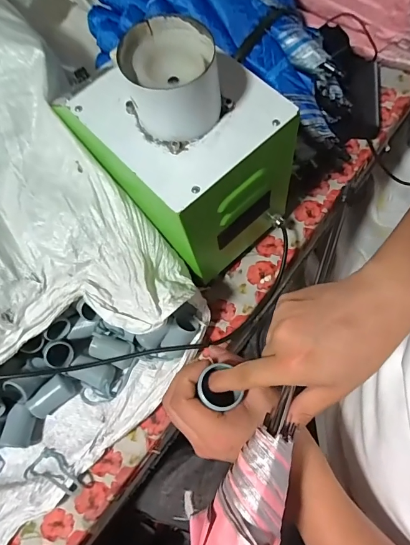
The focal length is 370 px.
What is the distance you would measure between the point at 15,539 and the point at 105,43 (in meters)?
0.738

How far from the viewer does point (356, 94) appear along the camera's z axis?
621 millimetres

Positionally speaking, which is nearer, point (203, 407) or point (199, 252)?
point (203, 407)

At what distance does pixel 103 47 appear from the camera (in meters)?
0.636

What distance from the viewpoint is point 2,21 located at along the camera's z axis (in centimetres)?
54.1

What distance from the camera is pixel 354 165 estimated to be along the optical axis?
618 mm

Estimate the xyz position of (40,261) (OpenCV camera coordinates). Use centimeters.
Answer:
(-21.8, -1.0, 51.6)

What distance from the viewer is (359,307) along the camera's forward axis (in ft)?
0.848

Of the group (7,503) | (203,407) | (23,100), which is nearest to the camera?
(203,407)

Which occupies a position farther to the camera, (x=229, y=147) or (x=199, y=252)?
(x=199, y=252)

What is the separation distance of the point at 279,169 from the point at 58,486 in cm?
53.7

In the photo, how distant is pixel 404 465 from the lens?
29.9cm

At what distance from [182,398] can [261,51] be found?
0.481 m

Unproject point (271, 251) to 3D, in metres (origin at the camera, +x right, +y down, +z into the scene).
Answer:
(0.111, -0.029, 0.583)

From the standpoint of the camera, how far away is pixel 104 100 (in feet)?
1.385

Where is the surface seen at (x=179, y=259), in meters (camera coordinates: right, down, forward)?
(-0.032, -0.014, 0.524)

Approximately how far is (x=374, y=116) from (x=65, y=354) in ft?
2.033

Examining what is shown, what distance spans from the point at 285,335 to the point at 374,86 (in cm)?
59.1

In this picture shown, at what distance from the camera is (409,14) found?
669 millimetres

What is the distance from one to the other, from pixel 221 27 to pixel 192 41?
19.0 centimetres

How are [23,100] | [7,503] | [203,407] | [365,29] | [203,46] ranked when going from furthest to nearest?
1. [365,29]
2. [23,100]
3. [7,503]
4. [203,46]
5. [203,407]

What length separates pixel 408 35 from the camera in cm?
65.7

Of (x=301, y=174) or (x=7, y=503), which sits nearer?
(x=7, y=503)
